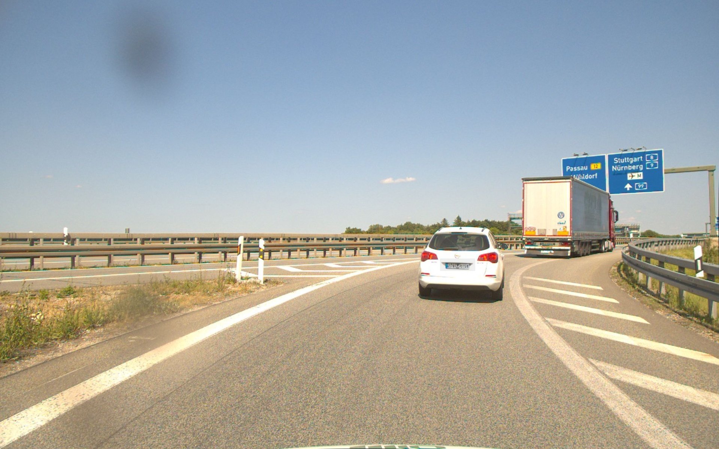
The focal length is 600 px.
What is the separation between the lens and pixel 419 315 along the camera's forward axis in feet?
33.8

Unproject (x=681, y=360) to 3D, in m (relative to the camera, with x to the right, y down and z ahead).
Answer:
(3.83, 1.61, 7.31)

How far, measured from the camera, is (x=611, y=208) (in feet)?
143

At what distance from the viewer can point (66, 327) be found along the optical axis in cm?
758

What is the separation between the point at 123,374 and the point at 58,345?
1912mm

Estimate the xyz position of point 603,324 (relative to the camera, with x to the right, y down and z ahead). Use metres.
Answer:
(3.88, 1.61, 9.84)

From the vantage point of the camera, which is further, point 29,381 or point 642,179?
point 642,179

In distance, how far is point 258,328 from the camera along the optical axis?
28.2 ft

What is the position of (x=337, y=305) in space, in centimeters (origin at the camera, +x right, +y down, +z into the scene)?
(-50, 149, 1120)

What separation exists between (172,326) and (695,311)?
9.87 meters

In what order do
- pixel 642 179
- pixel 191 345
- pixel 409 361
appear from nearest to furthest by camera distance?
pixel 409 361
pixel 191 345
pixel 642 179

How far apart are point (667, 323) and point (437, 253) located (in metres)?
4.18

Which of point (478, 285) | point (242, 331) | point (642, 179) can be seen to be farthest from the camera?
point (642, 179)

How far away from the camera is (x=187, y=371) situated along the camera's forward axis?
6.07 m

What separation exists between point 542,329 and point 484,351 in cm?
226

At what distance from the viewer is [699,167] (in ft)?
191

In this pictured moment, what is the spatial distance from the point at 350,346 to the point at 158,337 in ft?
8.09

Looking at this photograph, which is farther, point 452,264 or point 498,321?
point 452,264

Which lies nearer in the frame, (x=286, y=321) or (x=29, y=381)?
(x=29, y=381)

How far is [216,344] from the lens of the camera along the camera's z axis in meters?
7.52

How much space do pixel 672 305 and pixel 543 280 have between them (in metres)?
5.11

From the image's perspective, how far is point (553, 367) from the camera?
6742 mm

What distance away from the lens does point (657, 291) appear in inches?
609
